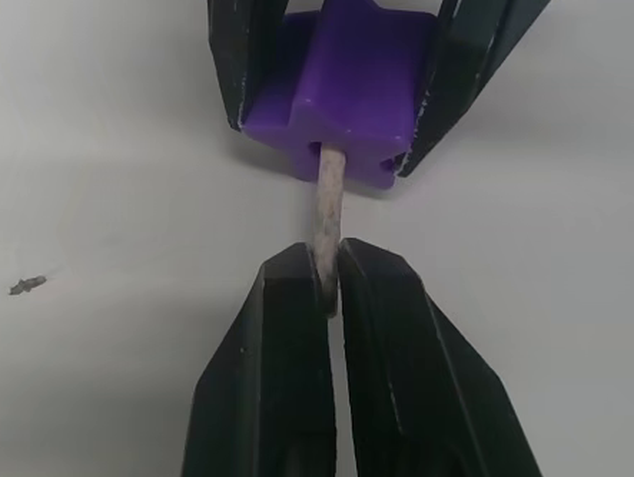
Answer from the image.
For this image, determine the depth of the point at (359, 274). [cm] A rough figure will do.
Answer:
8 centimetres
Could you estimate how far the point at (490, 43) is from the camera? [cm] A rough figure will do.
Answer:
9 centimetres
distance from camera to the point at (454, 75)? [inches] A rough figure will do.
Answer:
4 inches
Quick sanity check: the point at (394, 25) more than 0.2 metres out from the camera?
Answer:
no
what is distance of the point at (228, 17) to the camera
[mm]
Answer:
93 millimetres
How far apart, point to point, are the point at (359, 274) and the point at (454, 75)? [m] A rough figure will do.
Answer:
0.04 metres
